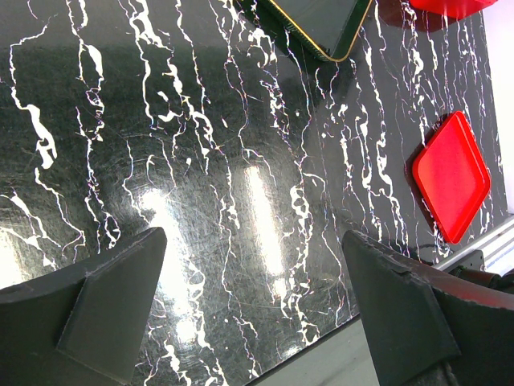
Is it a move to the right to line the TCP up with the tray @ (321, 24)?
yes

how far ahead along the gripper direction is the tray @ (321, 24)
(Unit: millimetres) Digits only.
357

